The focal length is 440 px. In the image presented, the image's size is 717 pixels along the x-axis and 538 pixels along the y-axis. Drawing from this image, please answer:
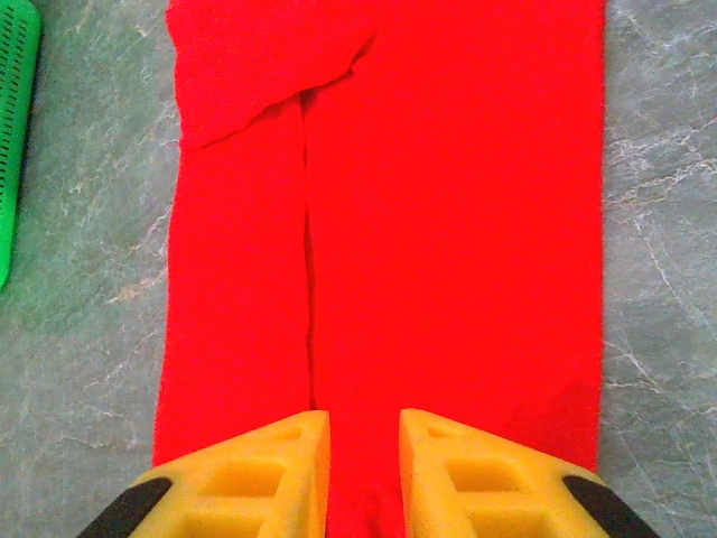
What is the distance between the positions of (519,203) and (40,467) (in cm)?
39.8

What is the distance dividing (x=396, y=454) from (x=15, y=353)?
0.383m

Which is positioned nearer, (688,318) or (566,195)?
(688,318)

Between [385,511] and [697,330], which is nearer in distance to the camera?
[697,330]

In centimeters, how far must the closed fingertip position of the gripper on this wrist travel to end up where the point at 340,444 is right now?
11.0

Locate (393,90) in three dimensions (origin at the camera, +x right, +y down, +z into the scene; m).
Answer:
(0.014, -0.082, 0.204)

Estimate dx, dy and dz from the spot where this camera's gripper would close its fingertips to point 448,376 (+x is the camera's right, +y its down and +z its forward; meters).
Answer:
(0.034, 0.009, 0.082)

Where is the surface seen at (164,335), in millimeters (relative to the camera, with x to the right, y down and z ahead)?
(-128, 45, 281)

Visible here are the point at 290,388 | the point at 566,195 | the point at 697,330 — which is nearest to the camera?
the point at 697,330

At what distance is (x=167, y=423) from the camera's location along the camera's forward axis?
25.1cm

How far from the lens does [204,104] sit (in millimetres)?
271

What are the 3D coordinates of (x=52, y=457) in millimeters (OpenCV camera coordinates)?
(-238, 147, 332)

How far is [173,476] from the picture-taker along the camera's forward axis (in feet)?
0.210

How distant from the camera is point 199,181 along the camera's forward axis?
0.269 metres

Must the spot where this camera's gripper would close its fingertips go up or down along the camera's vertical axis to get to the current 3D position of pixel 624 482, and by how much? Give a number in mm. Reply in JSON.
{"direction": "down", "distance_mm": 38}

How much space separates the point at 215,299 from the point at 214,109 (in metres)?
0.117

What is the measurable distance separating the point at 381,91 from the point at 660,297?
0.473 ft

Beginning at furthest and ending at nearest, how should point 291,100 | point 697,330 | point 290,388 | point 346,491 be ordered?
point 291,100
point 290,388
point 346,491
point 697,330

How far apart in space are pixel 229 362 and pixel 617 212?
19.6 cm

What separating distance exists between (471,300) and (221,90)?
19.9cm

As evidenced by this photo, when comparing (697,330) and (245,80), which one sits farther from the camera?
(245,80)

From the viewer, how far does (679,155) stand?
149mm

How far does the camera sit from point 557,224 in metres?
0.164

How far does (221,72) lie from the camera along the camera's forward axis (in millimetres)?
266

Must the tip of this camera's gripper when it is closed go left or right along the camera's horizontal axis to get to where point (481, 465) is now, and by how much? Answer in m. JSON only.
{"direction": "right", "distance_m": 0.019}

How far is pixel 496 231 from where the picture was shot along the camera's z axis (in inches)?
6.88

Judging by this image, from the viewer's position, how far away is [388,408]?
0.185 metres
